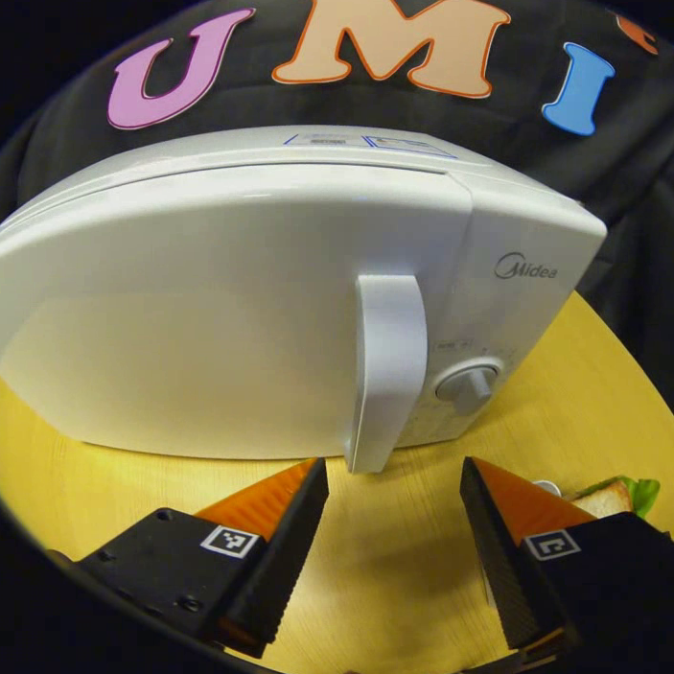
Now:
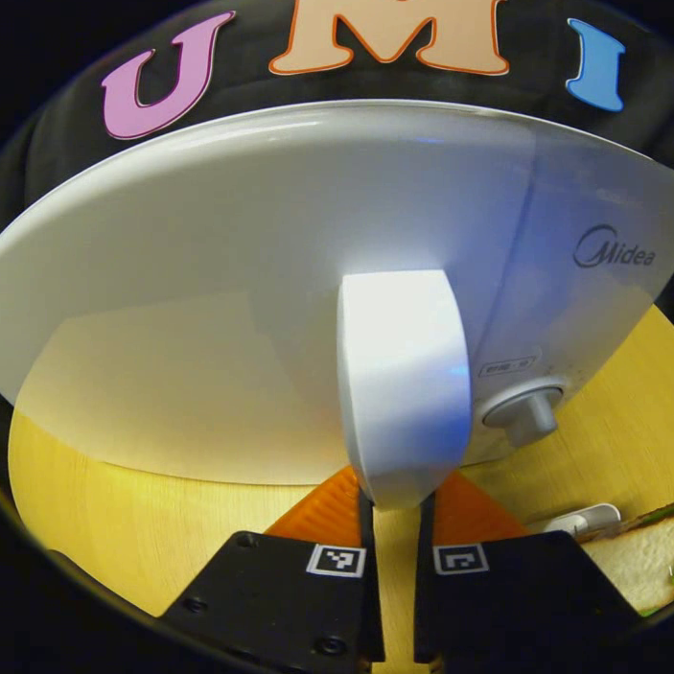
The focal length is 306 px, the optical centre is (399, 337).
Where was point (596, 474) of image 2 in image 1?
[539, 459]
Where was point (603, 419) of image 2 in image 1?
[541, 411]
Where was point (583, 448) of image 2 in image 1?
[522, 434]
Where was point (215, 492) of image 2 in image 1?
[197, 466]
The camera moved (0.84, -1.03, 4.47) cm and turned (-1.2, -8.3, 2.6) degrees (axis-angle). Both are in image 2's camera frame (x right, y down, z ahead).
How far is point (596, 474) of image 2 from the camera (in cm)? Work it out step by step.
Match in image 1: (539, 459)
Lens distortion: too large to triangulate
Depth by eye: about 20.5 cm
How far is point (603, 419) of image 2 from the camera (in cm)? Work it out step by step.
Match in image 1: (541, 411)
Lens distortion: too large to triangulate
Depth by eye: about 24.3 cm
